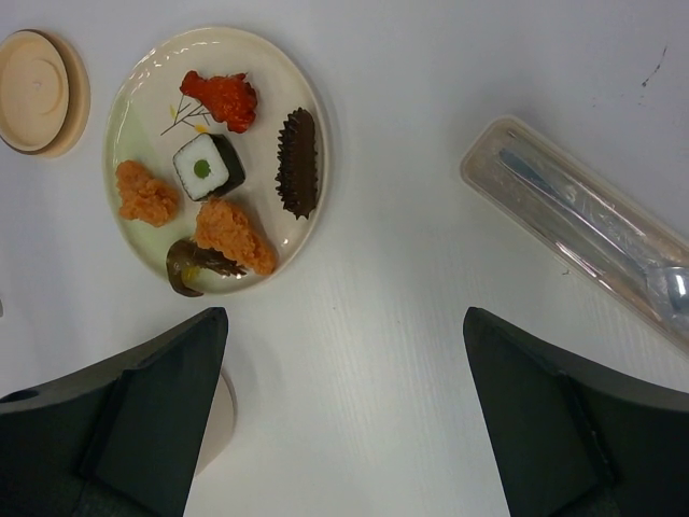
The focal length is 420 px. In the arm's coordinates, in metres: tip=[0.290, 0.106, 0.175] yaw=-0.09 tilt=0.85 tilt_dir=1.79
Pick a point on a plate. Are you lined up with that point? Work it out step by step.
Plate: pixel (152, 124)
Going straight down, the gripper lands at: (422, 273)
Offset right in the image: about -0.224 m
Offset up in the image: about 0.122 m
Image right, in the arm's axes = (cos(yaw), sin(yaw)) = (cos(-0.09), sin(-0.09)) = (0.996, -0.090)
Image up, in the arm's axes = (-sin(yaw), cos(yaw)) = (0.090, 0.996)
Move = offset right * image right + offset up * image up = -0.224 * (0.996, -0.090) + 0.122 * (0.090, 0.996) = (-0.212, 0.142) m
New position = tip + move = (0.290, 0.106) + (-0.212, 0.142) = (0.078, 0.248) m
Distance to move = sqrt((-0.212)^2 + 0.142^2) = 0.255 m
Lined up (within 0.02 m)? 0.255 >= 0.02, so no
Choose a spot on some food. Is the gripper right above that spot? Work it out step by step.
Food: pixel (230, 101)
Going straight down, the gripper lands at: (422, 273)
Offset right in the image: about -0.129 m
Offset up in the image: about 0.123 m
Image right, in the arm's axes = (cos(yaw), sin(yaw)) = (cos(-0.09), sin(-0.09)) = (0.996, -0.090)
Image up, in the arm's axes = (-sin(yaw), cos(yaw)) = (0.090, 0.996)
Move = offset right * image right + offset up * image up = -0.129 * (0.996, -0.090) + 0.123 * (0.090, 0.996) = (-0.117, 0.134) m
New position = tip + move = (0.290, 0.106) + (-0.117, 0.134) = (0.173, 0.240) m
Distance to move = sqrt((-0.117)^2 + 0.134^2) = 0.178 m
Lined up (within 0.02 m)? 0.178 >= 0.02, so no
